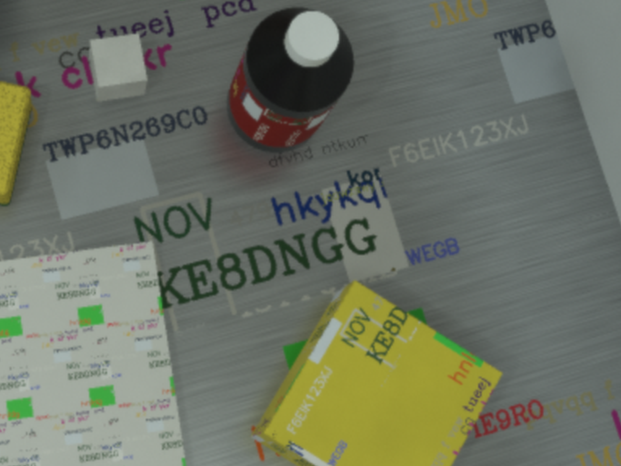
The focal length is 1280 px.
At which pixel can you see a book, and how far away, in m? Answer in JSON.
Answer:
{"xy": [52, 444], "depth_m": 0.803}

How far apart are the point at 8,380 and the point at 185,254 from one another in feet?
0.475

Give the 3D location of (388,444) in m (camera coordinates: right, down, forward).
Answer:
(0.048, 0.131, 0.798)

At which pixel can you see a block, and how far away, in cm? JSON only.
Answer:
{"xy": [117, 67], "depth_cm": 84.1}

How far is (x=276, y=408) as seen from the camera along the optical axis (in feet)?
2.626

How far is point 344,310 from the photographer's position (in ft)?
2.656

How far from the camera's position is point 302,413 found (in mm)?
792

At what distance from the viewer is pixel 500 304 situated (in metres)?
0.893

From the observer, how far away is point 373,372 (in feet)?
2.642

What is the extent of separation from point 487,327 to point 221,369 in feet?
0.611

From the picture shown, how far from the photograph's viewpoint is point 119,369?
82.0cm

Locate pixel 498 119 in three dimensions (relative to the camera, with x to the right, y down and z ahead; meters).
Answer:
(0.133, -0.080, 0.919)

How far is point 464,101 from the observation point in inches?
36.11

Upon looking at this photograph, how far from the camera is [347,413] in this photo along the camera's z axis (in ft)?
2.616
